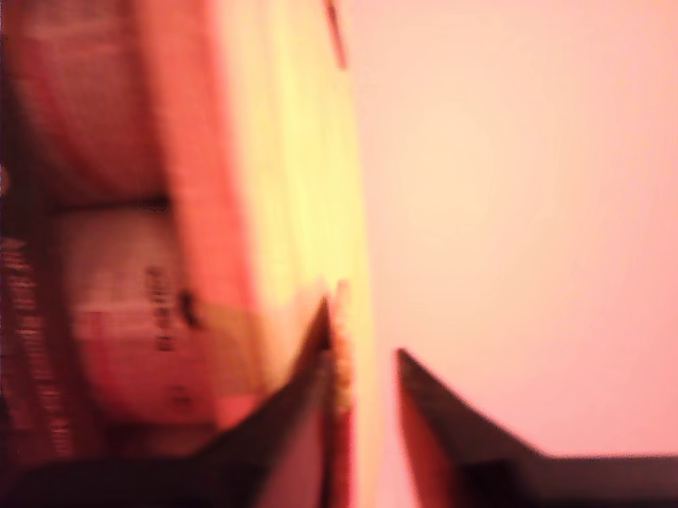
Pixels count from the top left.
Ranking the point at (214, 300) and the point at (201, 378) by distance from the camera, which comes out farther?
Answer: The point at (201, 378)
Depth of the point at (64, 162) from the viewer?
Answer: 179 mm
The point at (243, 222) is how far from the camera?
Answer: 129 mm
